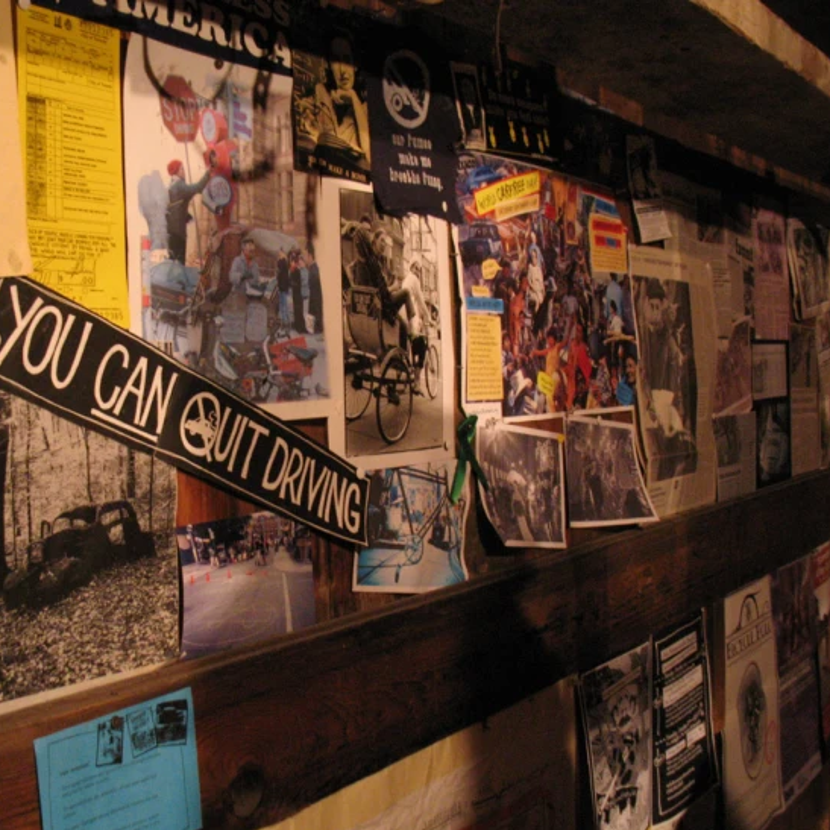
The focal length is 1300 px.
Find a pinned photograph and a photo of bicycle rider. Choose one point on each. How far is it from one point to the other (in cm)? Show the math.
Pinned photograph: at (222, 228), depth ~ 119.2 cm
Photo of bicycle rider: at (392, 330), depth ~ 137.1 cm
Gap in the image plane ~ 17.9 cm
Depth gap = 137.1 - 119.2 = 17.9 cm
Total distance = sqrt(gap in the image plane**2 + depth gap**2) = sqrt(17.9**2 + 17.9**2) = 25.3 cm
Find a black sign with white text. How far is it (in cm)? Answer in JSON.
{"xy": [160, 408], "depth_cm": 114.1}
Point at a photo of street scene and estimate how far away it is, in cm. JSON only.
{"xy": [243, 581], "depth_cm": 122.2}
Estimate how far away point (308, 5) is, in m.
1.272
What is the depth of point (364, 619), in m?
1.317
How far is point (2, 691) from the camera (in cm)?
105.4
